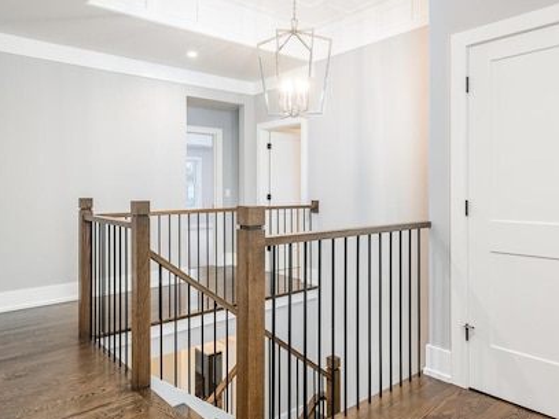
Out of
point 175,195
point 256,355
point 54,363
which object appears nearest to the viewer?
point 256,355

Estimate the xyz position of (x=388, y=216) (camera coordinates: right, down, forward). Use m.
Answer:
(1.08, 0.06, 4.35)

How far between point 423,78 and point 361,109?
0.75 m

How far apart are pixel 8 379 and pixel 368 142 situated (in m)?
3.69

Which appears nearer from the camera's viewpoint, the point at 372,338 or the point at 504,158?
the point at 504,158

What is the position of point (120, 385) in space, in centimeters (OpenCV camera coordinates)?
(-97, 106, 256)

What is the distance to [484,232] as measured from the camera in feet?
8.51

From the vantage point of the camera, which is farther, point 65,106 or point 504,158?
point 65,106

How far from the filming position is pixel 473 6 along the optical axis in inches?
102

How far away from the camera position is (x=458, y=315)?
271 centimetres

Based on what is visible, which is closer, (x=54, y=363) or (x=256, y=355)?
(x=256, y=355)

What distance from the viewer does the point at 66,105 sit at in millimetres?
4295

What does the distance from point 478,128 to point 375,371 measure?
2870 millimetres

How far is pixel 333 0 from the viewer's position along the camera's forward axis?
415 cm

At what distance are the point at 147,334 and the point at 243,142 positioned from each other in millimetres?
3831

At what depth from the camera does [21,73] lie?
4.01 m

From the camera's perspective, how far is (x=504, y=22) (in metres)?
2.45

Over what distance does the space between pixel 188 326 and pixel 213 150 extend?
357cm

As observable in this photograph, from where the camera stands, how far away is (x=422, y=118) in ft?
13.2

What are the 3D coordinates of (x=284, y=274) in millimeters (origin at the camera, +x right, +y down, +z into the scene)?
(63, 866, 5802)

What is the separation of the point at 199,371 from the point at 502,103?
3897mm

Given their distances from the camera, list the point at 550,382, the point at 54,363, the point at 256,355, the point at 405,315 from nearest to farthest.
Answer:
the point at 256,355
the point at 550,382
the point at 54,363
the point at 405,315

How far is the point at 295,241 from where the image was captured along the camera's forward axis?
2.04 meters
